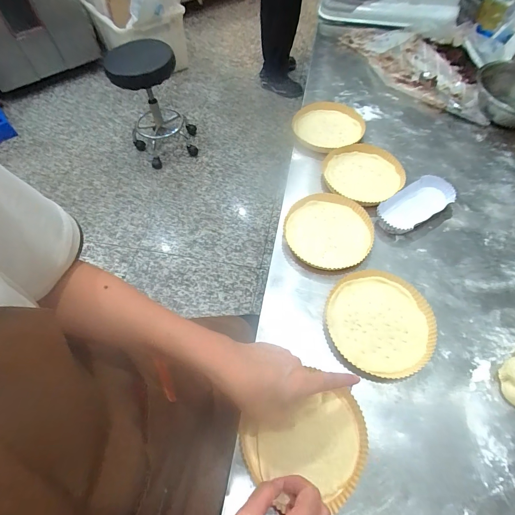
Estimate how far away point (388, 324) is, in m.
0.427
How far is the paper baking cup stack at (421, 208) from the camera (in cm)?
53.5
